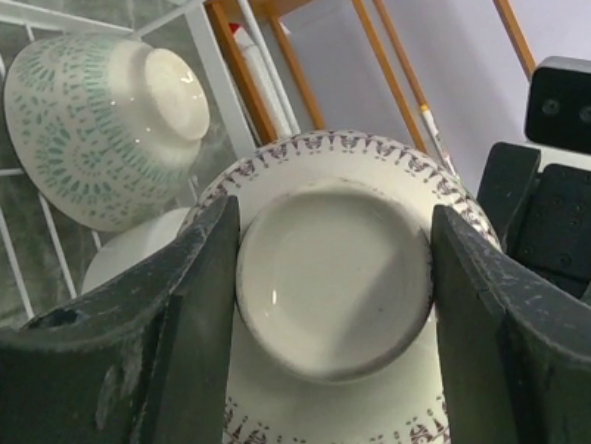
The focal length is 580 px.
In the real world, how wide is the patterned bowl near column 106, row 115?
3.8 inches.
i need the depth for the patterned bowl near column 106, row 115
10.9 inches.
